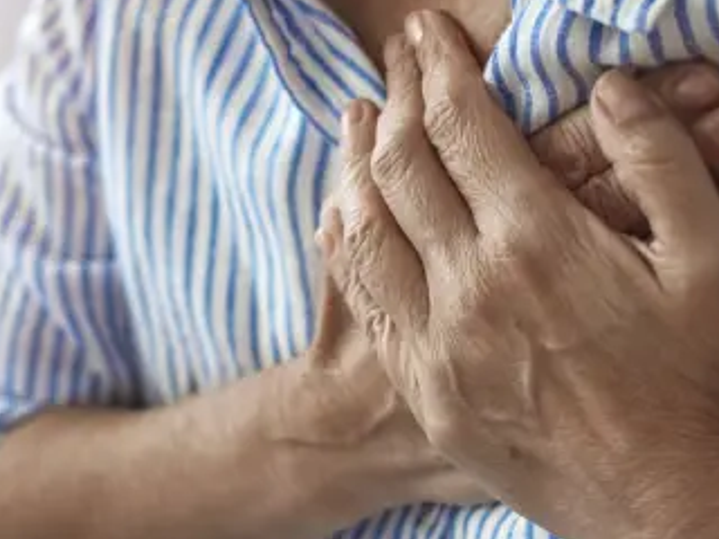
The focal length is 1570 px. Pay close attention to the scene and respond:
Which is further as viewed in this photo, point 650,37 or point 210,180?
point 210,180

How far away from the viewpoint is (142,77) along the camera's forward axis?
2.68ft

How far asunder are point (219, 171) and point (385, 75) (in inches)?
4.3

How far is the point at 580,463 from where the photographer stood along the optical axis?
0.65m

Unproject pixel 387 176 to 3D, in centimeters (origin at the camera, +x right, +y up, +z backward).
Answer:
(1, 4, -69)

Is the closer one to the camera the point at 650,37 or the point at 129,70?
the point at 650,37

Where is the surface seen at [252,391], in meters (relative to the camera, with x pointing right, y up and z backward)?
(-0.05, -0.06, -0.80)

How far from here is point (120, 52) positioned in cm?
82

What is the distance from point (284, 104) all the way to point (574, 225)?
18 centimetres

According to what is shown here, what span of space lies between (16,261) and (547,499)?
359mm

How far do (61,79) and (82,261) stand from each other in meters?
0.10

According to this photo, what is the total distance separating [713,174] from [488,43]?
131mm

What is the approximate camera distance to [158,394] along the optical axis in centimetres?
90

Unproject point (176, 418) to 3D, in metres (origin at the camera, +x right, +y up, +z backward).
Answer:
(-0.10, -0.08, -0.84)

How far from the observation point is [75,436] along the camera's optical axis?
87cm

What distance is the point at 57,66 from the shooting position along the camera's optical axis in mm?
859

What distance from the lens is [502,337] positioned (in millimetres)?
659

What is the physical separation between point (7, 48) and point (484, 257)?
1.61 metres

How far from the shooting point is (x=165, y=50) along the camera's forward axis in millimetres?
808

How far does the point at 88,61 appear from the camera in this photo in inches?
33.3

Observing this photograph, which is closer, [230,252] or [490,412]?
[490,412]
